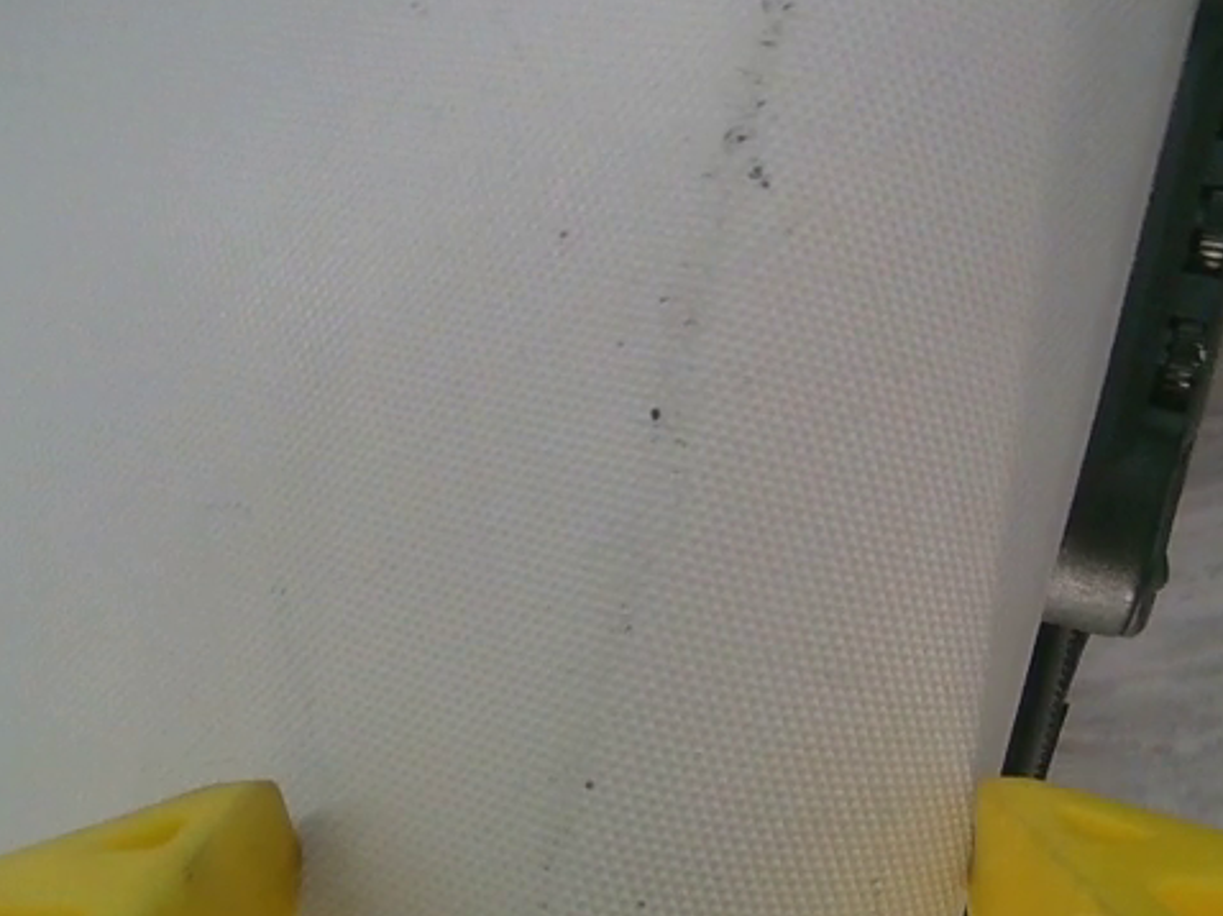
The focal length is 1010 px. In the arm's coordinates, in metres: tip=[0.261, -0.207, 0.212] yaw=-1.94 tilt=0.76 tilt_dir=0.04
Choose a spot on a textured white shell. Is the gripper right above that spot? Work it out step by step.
Textured white shell: at (487, 359)
Where the gripper would land: (615, 839)
Error right in the picture: about -0.011 m
Error up in the picture: about 0.046 m
Picture right, in the arm's axes = (cos(yaw), sin(yaw)) = (cos(-1.94), sin(-1.94)) = (-0.361, -0.933)
Picture up, in the arm's axes = (-sin(yaw), cos(yaw)) = (0.933, -0.361)
Move = error right * picture right + error up * picture up = -0.011 * (-0.361, -0.933) + 0.046 * (0.933, -0.361) = (0.047, -0.006) m
New position = tip + move = (0.261, -0.207) + (0.047, -0.006) = (0.308, -0.213) m
Length of the move = sqrt(0.047^2 + (-0.006)^2) = 0.047 m
Lined up (within 0.02 m)? 0.047 >= 0.02, so no
